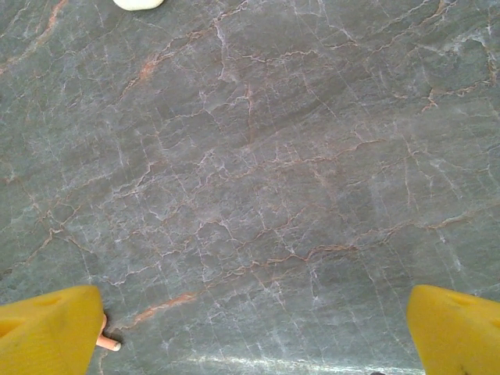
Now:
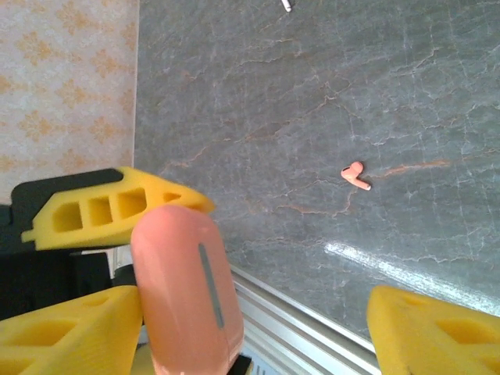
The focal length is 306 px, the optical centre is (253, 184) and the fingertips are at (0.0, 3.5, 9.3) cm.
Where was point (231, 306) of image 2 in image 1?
out of view
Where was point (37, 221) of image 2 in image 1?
out of view
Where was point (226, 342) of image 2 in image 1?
out of view
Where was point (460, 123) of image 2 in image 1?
[193, 246]
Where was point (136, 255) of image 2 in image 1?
out of view
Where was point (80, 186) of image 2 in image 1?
out of view
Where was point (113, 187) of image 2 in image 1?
out of view
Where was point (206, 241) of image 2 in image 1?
out of view
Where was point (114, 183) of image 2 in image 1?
out of view
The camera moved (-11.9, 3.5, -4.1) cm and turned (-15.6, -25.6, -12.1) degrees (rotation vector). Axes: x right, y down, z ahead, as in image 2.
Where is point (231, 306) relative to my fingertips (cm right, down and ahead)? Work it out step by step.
Match in image 1: out of view, so can't triangulate
Estimated depth ≈ 9.5 cm
Right of the camera = (x - centre x) × depth / focal length = (231 - 253) × 9.5 / 306 = -0.7 cm
Down from the camera = (y - centre y) × depth / focal length = (306 - 184) × 9.5 / 306 = 3.8 cm
From the fingertips = (right, down, depth) - fingertips = (-0.7, 3.8, 9.5) - (0.0, 3.5, 9.3) = (-0.7, 0.3, 0.2) cm
Between the fingers? yes
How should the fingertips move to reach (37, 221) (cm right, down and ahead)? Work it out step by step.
Match in image 1: out of view, so can't triangulate
Estimated depth ≈ 11.0 cm
Right of the camera = (x - centre x) × depth / focal length = (37 - 253) × 11.0 / 306 = -7.8 cm
Down from the camera = (y - centre y) × depth / focal length = (221 - 184) × 11.0 / 306 = 1.3 cm
From the fingertips = (right, down, depth) - fingertips = (-7.8, 1.3, 11.0) - (0.0, 3.5, 9.3) = (-7.8, -2.2, 1.7) cm
Between the fingers? no
